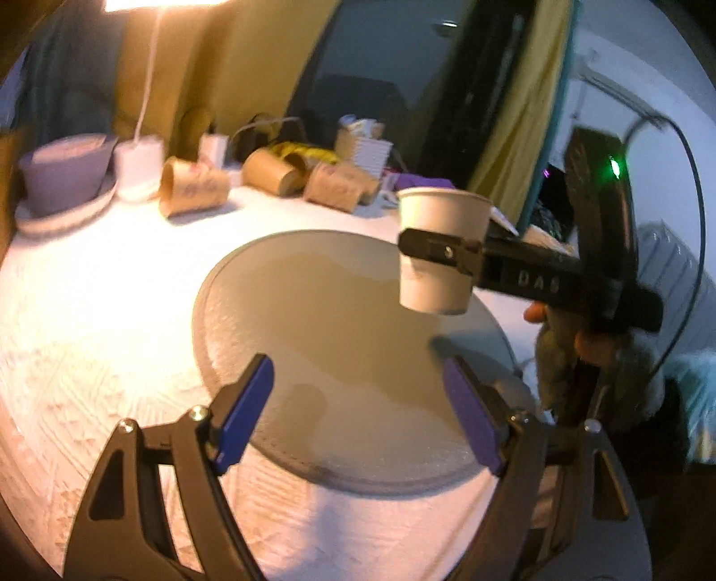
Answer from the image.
Please identify which of the point at (334, 93) and the point at (316, 299) is nearest the camera.
A: the point at (316, 299) B: the point at (334, 93)
A

The point at (448, 151) or the point at (296, 224): which one is farther away from the camera?
A: the point at (448, 151) B: the point at (296, 224)
A

Is the point at (556, 187) further away from the camera than the point at (390, 325)?
A: No B: Yes
B

What depth does the camera see the point at (211, 435) at?
A: 10.7 centimetres B: 6.5 centimetres
B

